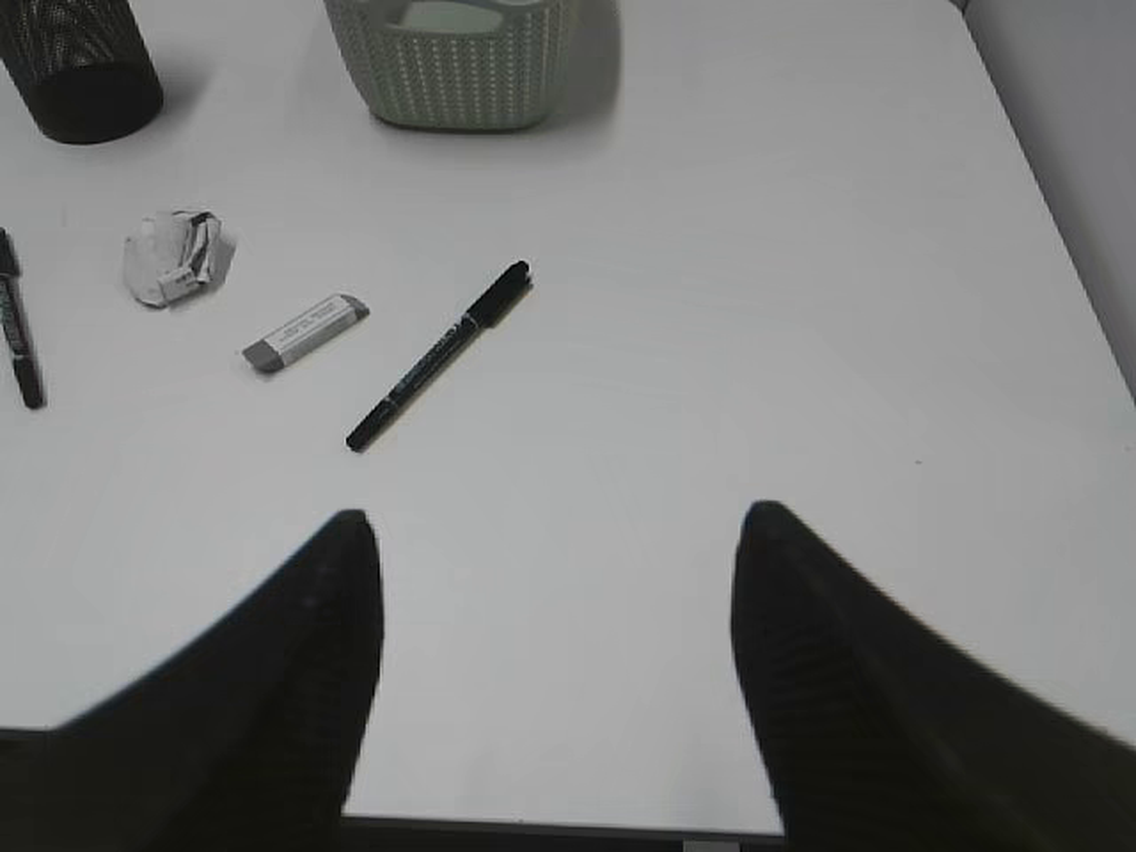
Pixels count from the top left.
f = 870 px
Determine the physical width of the small white-grey waste paper seen at (171, 252). A rough figure will do.
0.05 metres

